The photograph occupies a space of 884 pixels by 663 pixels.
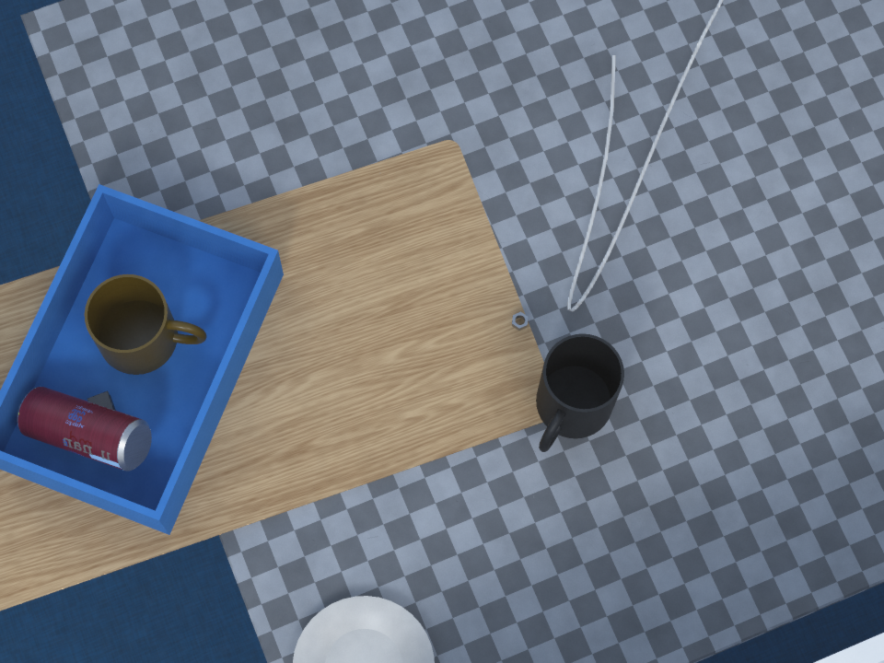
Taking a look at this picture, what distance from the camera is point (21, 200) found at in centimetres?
265.1

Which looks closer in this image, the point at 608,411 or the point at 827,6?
the point at 608,411

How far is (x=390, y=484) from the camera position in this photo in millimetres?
1799

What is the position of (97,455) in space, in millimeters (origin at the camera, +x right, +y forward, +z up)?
(-339, 1728, -122)

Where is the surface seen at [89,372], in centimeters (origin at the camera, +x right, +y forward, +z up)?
(-36.6, 182.6, -4.3)

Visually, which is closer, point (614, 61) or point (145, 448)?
point (145, 448)

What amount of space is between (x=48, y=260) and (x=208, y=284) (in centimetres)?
84.1

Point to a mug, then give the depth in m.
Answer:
(578, 385), 1.826 m

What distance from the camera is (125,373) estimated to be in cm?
182.6

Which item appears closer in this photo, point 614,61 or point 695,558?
point 695,558

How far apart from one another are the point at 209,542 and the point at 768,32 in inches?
42.68

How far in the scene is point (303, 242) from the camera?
1875 millimetres

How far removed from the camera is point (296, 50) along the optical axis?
194.5cm

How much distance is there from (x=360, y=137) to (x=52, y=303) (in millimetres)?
380

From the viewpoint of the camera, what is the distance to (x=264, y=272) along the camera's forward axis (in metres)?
1.785

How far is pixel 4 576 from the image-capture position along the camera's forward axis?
1.763m

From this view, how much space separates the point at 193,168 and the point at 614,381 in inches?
20.23

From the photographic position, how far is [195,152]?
1907 millimetres
